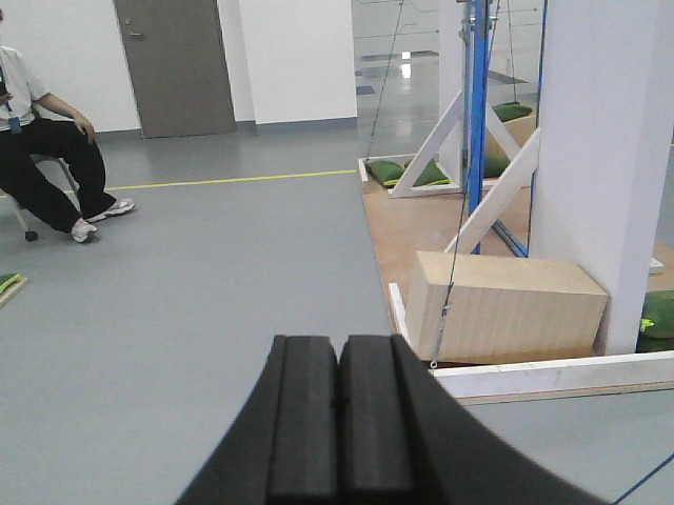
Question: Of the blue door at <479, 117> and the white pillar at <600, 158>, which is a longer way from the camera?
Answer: blue door

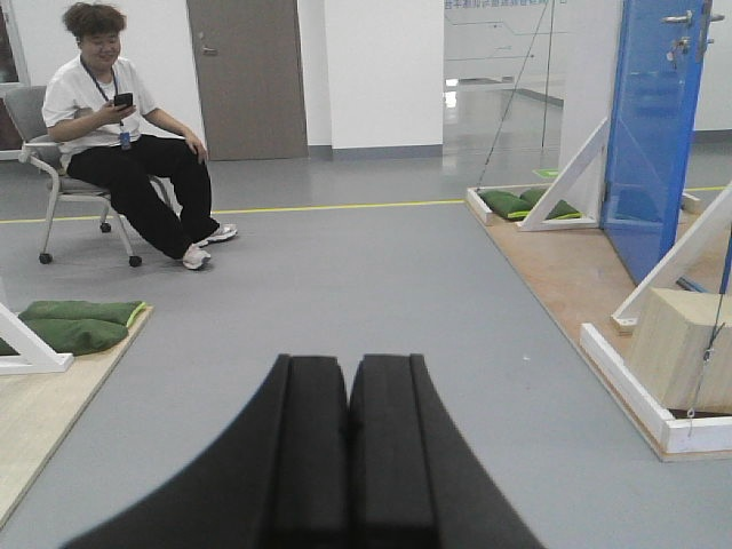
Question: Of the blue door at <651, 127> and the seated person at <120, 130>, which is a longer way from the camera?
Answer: seated person

